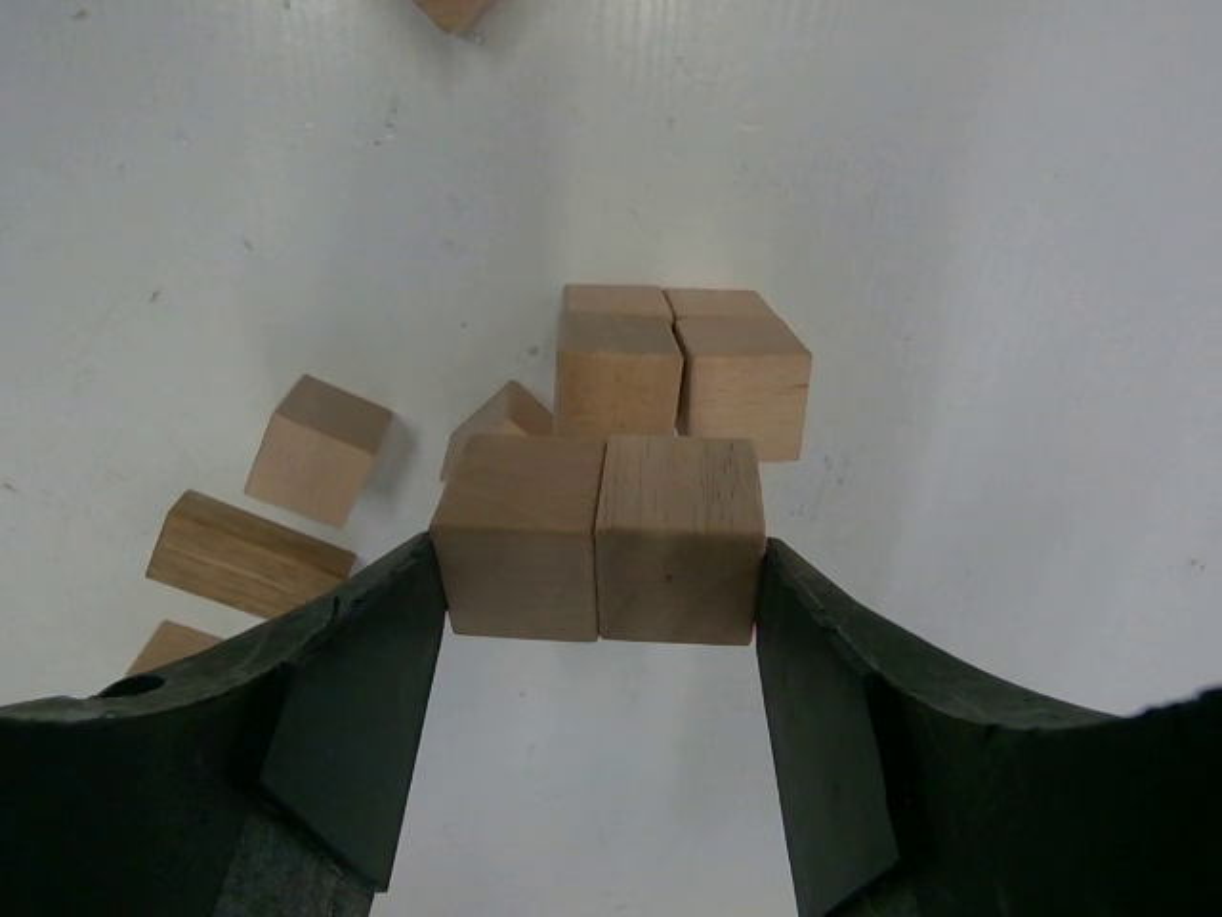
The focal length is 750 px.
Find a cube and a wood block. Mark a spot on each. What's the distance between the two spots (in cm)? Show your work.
Cube: pixel (325, 434), depth ≈ 21.4 cm
Wood block: pixel (680, 505), depth ≈ 13.4 cm
Difference across the image ≈ 9.7 cm
Depth difference = 21.4 - 13.4 = 8.0 cm
Straight-line distance = sqrt(difference across the image^2 + depth difference^2) = sqrt(9.7^2 + 8.0^2) = 12.6 cm
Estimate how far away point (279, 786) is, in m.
0.08
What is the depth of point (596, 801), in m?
0.34
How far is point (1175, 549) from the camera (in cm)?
29.9
